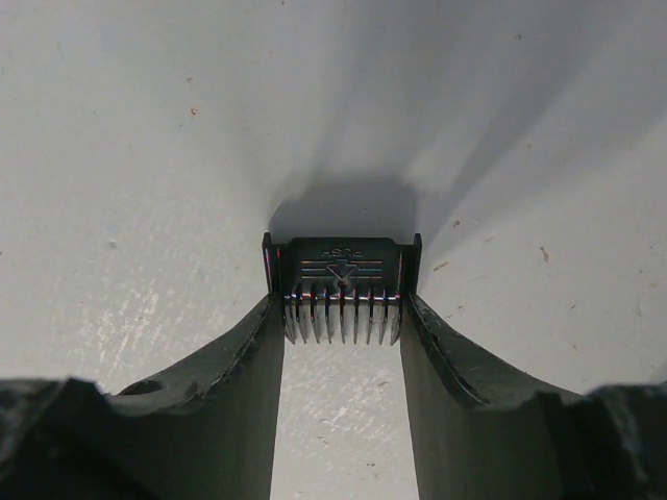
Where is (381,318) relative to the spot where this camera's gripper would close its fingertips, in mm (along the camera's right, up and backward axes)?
(13, -5, -3)

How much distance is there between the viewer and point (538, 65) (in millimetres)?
122

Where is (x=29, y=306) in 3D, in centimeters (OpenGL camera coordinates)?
(-10.8, -2.0, -16.1)

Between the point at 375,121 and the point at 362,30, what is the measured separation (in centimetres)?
2.4

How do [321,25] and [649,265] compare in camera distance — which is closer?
[321,25]

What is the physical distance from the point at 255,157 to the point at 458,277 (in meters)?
0.082

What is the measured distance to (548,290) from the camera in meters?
0.166

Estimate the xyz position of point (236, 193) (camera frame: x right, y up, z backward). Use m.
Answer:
(-0.030, 0.018, -0.140)

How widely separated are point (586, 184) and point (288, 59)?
0.332 ft

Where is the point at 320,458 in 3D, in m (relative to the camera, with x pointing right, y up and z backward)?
(-0.006, -0.102, -0.218)

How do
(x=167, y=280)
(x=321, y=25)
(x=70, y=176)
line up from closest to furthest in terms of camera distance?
(x=321, y=25) → (x=70, y=176) → (x=167, y=280)

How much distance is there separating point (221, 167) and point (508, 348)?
0.132 m

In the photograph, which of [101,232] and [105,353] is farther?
[105,353]

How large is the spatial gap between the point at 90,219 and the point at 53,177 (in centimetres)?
1.6

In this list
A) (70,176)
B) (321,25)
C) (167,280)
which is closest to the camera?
(321,25)

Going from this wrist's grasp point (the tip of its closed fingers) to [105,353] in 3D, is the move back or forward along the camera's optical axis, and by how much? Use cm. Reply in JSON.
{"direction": "forward", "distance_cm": 2.5}

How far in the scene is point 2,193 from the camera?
137mm

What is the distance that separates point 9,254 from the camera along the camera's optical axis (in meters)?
0.149

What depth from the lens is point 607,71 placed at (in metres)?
0.123

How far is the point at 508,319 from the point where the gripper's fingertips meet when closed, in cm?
7.0

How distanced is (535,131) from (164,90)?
0.352 ft

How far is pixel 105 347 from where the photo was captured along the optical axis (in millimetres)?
173

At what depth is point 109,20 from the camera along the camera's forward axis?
113mm

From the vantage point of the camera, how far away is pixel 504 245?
154mm

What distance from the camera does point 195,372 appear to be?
8.4 cm

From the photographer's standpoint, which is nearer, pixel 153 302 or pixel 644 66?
pixel 644 66

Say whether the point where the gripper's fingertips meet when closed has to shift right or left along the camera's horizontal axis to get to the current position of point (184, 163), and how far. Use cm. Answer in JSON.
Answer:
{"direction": "left", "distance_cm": 4.8}
